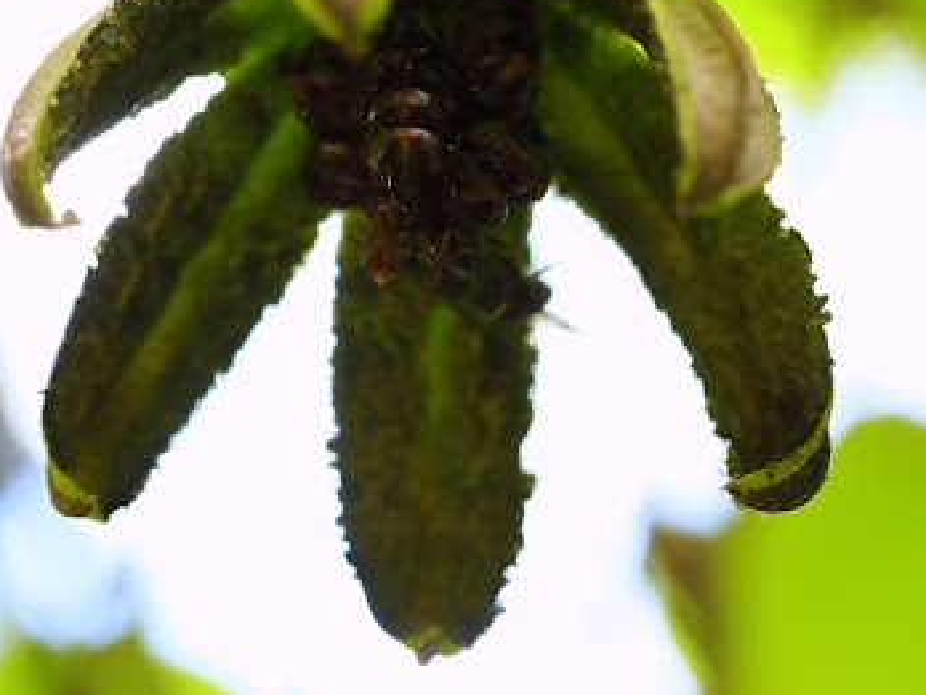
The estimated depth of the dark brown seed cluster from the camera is 21 cm.
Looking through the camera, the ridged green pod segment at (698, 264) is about 21 cm away.
